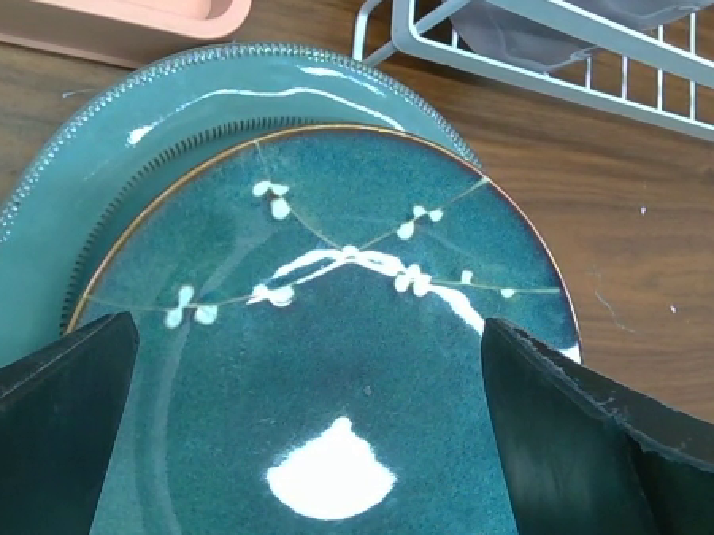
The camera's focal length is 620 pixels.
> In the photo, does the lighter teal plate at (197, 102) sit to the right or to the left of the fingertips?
Left.
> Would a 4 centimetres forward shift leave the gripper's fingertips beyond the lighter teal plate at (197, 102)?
No.
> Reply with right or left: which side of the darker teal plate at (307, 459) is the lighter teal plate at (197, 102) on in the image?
Left.
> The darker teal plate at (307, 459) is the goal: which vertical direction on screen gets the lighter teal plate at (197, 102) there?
Down.
